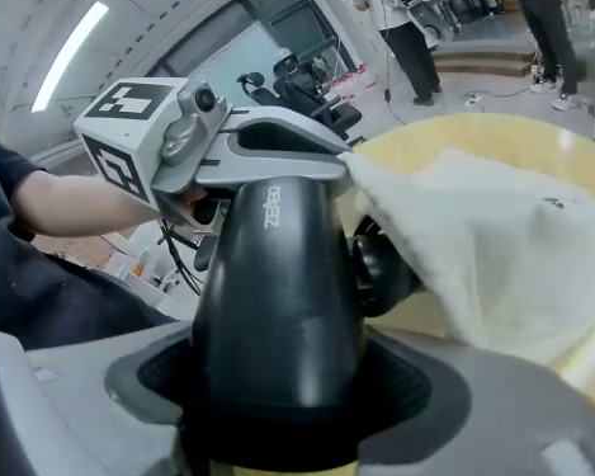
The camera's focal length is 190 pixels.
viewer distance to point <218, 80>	2.53 metres
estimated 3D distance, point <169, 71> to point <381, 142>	3.97 metres
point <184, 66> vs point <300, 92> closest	point <300, 92>
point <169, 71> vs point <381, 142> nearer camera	point <381, 142>
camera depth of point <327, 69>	2.75 metres
